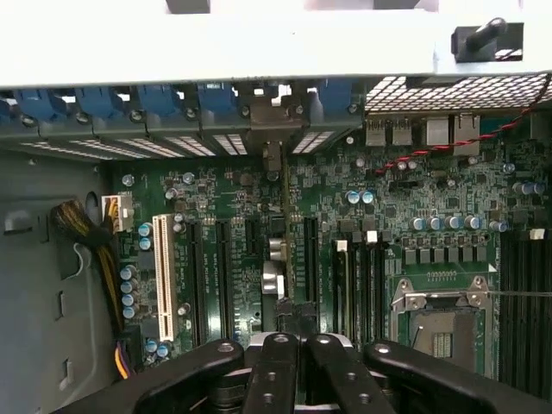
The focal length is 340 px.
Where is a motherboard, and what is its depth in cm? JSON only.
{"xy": [329, 243], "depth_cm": 24.1}
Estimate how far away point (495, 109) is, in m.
0.204
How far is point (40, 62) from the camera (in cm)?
8.4
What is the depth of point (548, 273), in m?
0.247
